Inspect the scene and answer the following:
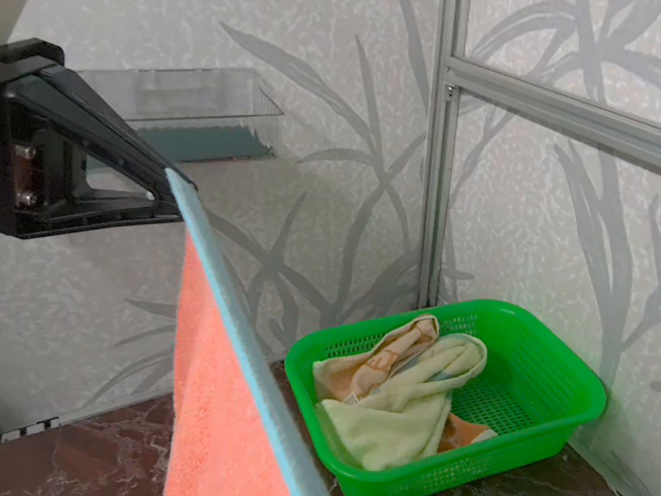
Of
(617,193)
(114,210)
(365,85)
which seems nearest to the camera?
(114,210)

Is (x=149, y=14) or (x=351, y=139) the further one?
(x=351, y=139)

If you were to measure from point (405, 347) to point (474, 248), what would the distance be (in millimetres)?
245

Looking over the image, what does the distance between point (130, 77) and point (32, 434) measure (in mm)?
465

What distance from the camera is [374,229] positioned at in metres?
0.967

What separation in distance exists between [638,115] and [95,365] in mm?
792

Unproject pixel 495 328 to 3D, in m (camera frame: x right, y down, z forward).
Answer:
(0.256, 0.118, 0.839)

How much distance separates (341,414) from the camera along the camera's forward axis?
0.673 m

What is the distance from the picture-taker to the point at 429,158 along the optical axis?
0.954 metres

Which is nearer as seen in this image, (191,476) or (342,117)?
(191,476)

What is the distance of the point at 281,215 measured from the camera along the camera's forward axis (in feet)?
2.922

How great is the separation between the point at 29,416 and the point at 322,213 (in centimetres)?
52.2

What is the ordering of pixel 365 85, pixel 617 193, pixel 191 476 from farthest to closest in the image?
pixel 365 85
pixel 617 193
pixel 191 476

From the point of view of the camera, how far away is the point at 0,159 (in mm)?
259

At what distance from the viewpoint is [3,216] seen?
0.890ft

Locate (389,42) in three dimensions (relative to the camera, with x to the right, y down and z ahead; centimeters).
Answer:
(9.0, -27.5, 85.2)

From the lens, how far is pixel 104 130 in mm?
266

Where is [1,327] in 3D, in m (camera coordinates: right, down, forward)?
(-0.439, 0.105, 0.783)

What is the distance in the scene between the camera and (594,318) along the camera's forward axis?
705 mm

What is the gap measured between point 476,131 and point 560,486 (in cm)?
49.8

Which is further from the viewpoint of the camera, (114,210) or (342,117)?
(342,117)

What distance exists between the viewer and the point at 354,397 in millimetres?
714

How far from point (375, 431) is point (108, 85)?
0.502 meters
